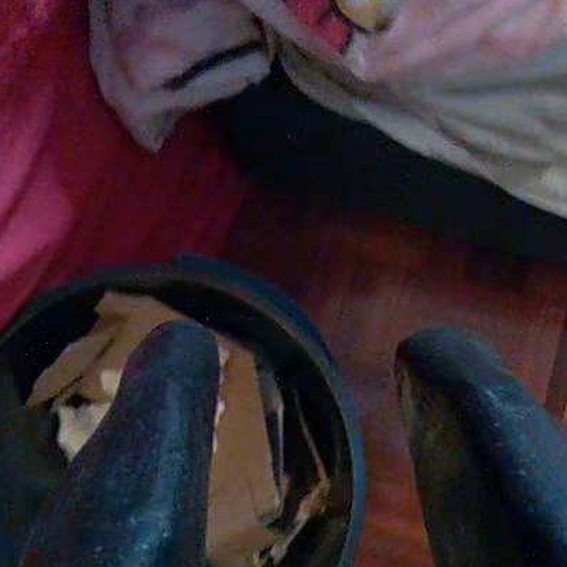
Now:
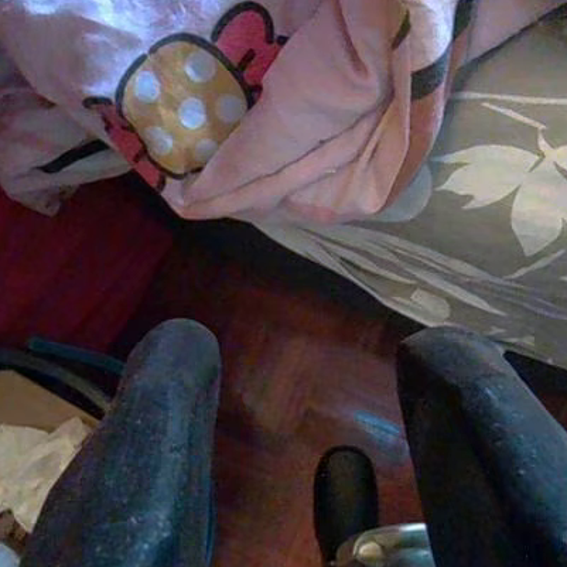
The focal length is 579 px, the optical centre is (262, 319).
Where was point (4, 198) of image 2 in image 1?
[120, 129]
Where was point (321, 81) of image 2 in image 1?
out of view
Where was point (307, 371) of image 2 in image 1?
[395, 300]
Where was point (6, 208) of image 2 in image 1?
[118, 137]
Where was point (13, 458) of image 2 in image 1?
hidden
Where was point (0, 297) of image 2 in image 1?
[114, 234]
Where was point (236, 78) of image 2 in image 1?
out of view
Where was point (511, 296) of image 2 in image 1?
out of view
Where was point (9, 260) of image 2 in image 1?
[120, 195]
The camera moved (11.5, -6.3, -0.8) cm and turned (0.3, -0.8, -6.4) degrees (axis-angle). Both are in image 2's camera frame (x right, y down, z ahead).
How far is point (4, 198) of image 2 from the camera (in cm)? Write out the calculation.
Match in image 1: (120, 129)
Lens distortion: small
Without the rotation = (120, 129) rotated by (-0.3, 0.8, 6.4) degrees = (151, 119)
Parallax in x = 151 − 4 = 147 px
Pixels from centre = 151 − 262 = -111 px
Depth = (focal length × move right − pixels from centre × move ahead) / parallax = (579 × 11.5 − (-111) × (-0.8)) / 147 = (6658.5 − 88.8) / 147 = 6569.7 / 147 = 44.7 cm
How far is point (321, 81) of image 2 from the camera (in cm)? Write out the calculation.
Match in image 1: out of view, so can't triangulate
Estimated depth ≈ 24.2 cm
